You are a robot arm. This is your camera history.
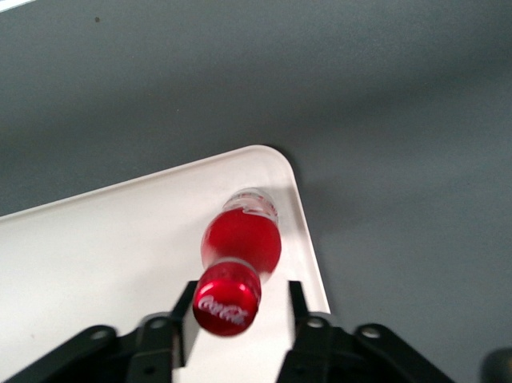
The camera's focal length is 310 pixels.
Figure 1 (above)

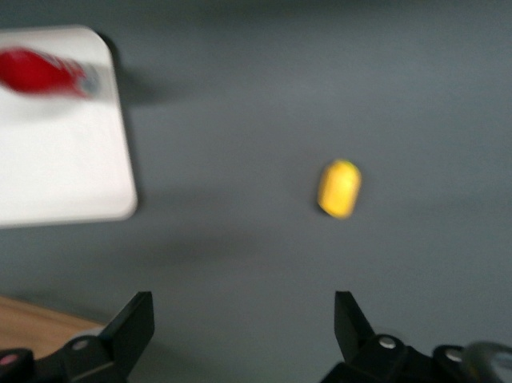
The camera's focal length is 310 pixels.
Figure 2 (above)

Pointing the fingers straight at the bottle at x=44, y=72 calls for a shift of 9 inches left and 6 inches up.
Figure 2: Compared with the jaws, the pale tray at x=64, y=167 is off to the left.
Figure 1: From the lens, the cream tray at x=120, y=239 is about 12 inches away.
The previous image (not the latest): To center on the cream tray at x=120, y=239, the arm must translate left.
